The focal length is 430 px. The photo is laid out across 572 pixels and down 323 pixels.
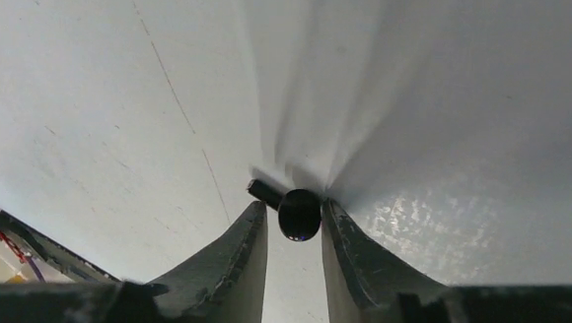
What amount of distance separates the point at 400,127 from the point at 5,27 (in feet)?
0.56

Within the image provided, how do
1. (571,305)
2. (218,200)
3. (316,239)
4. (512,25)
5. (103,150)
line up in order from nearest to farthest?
(571,305) < (512,25) < (316,239) < (218,200) < (103,150)

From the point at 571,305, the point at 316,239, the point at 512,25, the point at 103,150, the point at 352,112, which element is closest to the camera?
the point at 571,305

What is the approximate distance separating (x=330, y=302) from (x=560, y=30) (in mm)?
89

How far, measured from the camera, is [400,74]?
96mm

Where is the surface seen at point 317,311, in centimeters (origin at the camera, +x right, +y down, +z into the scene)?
(1.7, 7.9, 22.4)

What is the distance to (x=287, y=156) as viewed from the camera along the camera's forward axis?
0.14 metres

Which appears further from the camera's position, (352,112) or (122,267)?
(122,267)

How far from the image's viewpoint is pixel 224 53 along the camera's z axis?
12.2 cm

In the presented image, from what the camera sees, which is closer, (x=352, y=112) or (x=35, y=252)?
(x=352, y=112)

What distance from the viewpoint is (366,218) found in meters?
0.14

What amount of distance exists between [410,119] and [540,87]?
3.0 cm

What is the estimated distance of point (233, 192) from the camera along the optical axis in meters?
0.18

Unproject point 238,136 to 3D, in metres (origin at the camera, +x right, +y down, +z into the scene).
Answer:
(-0.016, -0.009, 0.148)

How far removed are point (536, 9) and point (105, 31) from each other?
128 millimetres

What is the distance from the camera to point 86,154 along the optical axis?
0.774 feet

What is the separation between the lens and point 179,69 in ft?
0.45

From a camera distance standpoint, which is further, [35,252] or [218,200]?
[35,252]

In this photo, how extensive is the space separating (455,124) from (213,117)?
0.08m

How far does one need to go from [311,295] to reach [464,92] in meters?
0.15

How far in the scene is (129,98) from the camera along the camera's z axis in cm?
16.9

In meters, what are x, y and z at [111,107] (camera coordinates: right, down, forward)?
(-0.073, -0.023, 0.181)

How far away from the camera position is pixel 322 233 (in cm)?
15.0
